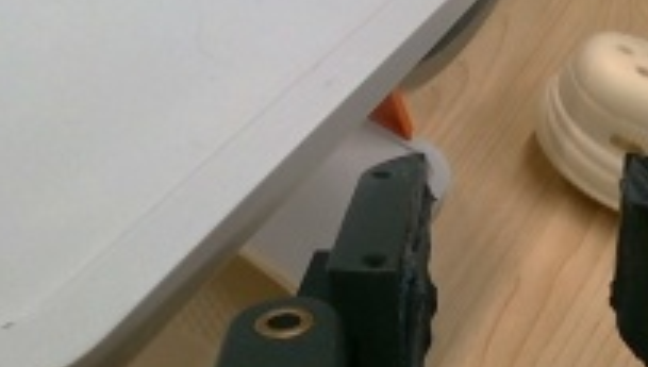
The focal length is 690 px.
The camera's distance to pixel 225,103 comes out to 0.125 meters.
In this image, the depth of pixel 464,103 is roughly 0.388 meters.
The range from the camera to pixel 579,237 is 0.337 meters.
The camera sees pixel 371,122 at a depth of 0.350 meters.
From the viewpoint of this photo, pixel 458,272 is 0.314 meters away.
Along the camera's viewing axis, pixel 90,39 is 0.131 meters out.
